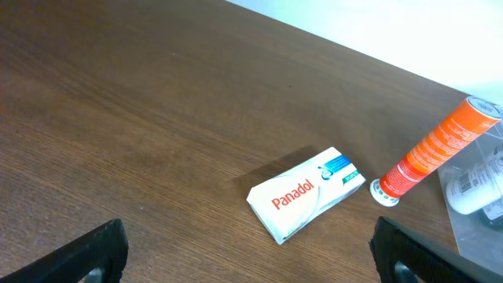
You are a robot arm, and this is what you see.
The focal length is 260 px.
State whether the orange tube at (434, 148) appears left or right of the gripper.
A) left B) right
B
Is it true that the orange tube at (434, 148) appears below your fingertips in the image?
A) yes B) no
B
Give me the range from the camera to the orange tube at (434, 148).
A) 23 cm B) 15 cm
A
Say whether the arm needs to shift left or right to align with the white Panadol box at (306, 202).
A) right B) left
A
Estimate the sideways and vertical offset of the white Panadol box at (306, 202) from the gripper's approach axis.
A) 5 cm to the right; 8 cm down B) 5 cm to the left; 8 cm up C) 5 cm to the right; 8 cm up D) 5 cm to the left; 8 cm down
A
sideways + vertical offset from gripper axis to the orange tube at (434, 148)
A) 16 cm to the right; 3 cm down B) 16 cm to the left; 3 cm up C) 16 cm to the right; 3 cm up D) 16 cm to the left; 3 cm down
A
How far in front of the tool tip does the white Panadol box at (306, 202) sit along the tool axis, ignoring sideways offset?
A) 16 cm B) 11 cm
B
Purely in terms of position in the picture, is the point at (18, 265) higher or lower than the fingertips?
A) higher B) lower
B
